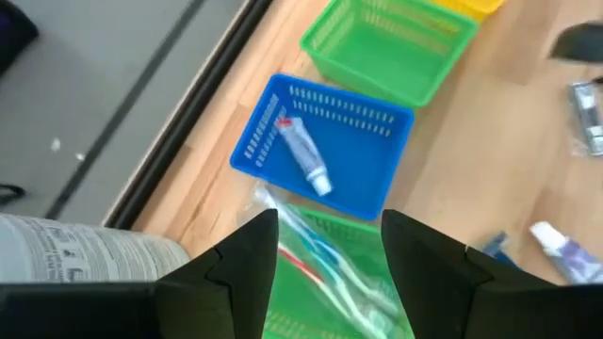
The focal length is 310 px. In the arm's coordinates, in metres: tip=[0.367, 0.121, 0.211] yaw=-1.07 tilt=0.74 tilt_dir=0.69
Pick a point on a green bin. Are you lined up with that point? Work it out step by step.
Green bin: at (330, 292)
Where the gripper would land, going straight down: (350, 266)
Error right in the picture ≈ -0.018 m
Error up in the picture ≈ -0.021 m
Picture right, in the arm's axes = (cos(yaw), sin(yaw)) = (cos(-1.07), sin(-1.07)) = (0.480, -0.877)
Picture up, in the arm's axes = (-sin(yaw), cos(yaw)) = (0.877, 0.480)
Move = error right × picture right + error up × picture up = -0.018 × (0.480, -0.877) + (-0.021) × (0.877, 0.480) = (-0.027, 0.006) m
Goal = tip + move = (0.367, 0.121) + (-0.027, 0.006) = (0.340, 0.127) m
Distance to move = √((-0.027)² + 0.006²) = 0.028 m
Lined up (within 0.02 m)? 0.028 ≥ 0.02, so no
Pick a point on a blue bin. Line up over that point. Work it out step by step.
Blue bin: at (367, 164)
Where the gripper would land, going straight down: (350, 266)
Error right in the picture ≈ 0.024 m
Error up in the picture ≈ 0.110 m
Picture right, in the arm's axes = (cos(yaw), sin(yaw)) = (cos(-1.07), sin(-1.07)) = (0.480, -0.877)
Picture up, in the arm's axes = (-sin(yaw), cos(yaw)) = (0.877, 0.480)
Move = error right × picture right + error up × picture up = 0.024 × (0.480, -0.877) + 0.110 × (0.877, 0.480) = (0.108, 0.032) m
Goal = tip + move = (0.367, 0.121) + (0.108, 0.032) = (0.475, 0.153) m
Distance to move = √(0.108² + 0.032²) = 0.113 m
Lined up to begin with (within 0.02 m)? 0.113 ≥ 0.02, so no
